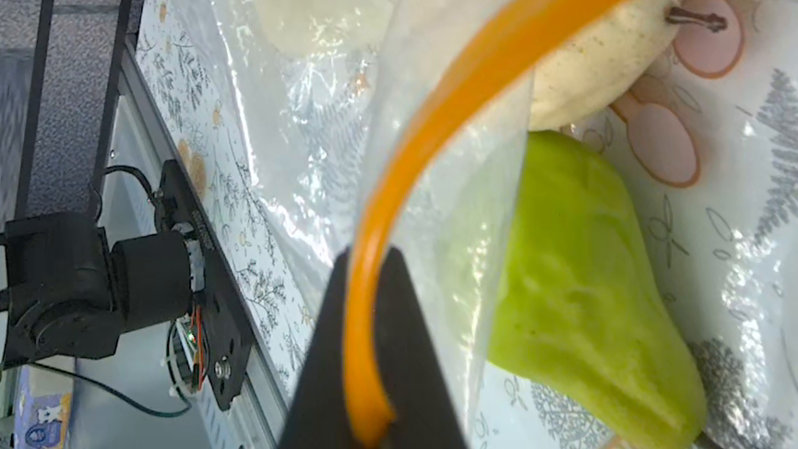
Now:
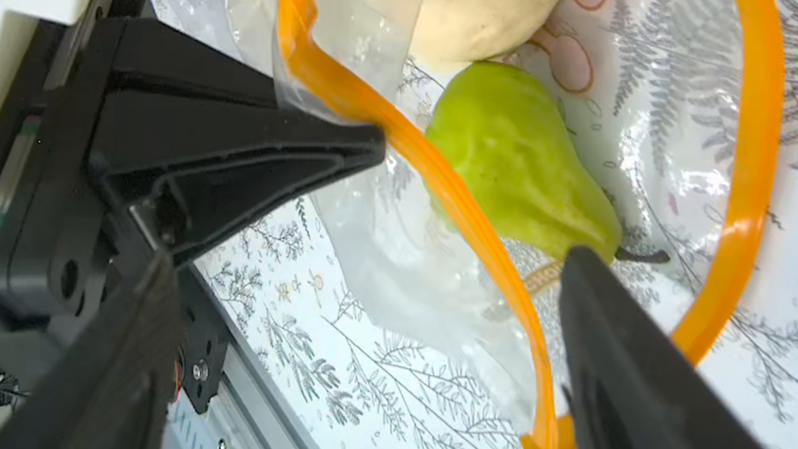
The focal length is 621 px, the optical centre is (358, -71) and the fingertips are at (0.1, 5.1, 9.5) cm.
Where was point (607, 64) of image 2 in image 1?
[735, 163]
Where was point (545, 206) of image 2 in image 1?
[601, 366]
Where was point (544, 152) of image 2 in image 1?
[610, 301]
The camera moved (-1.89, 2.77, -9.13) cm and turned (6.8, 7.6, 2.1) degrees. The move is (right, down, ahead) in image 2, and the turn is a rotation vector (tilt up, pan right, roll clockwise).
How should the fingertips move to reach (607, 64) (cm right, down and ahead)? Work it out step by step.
Same point in image 1: (735, 163)
Lens distortion: small
Corrected for the turn = (735, 163) rotated by (-6.8, -7.6, -2.1) degrees = (655, 219)
Disparity in y = 219 − 64 = 155 px
Pixels from centre = 219 − (-71) = 290 px
Depth = (focal length × move down − pixels from centre × move ahead) / disparity = (621 × 2.77 − 290 × (-9.13)) / 155 = (1720.17 − (-2647.7)) / 155 = 4367.87 / 155 = 28.2 cm
Right of the camera ≈ 11.3 cm
Down from the camera ≈ 5.7 cm
Offset = (right, down, depth) − fingertips = (11.3, 5.7, 28.2) − (0.1, 5.1, 9.5) = (11.2, 0.6, 18.7) cm
If I closed now, would that point be between the fingertips? no
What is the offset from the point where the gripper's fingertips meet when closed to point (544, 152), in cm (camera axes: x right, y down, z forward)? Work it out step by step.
Same point in image 1: (610, 301)
Lens distortion: small
Corrected for the turn = (610, 301) rotated by (-6.8, -7.6, -2.1) degrees = (549, 380)
Disparity in y = 380 − 152 = 228 px
Pixels from centre = 380 − (-71) = 451 px
Depth = (focal length × move down − pixels from centre × move ahead) / disparity = (621 × 2.77 − 451 × (-9.13)) / 228 = (1720.17 − (-4117.63)) / 228 = 5837.8 / 228 = 25.6 cm
Right of the camera ≈ 7.7 cm
Down from the camera ≈ 8.6 cm
Offset = (right, down, depth) − fingertips = (7.7, 8.6, 25.6) − (0.1, 5.1, 9.5) = (7.6, 3.5, 16.1) cm
If I closed now, would that point be between the fingertips? no
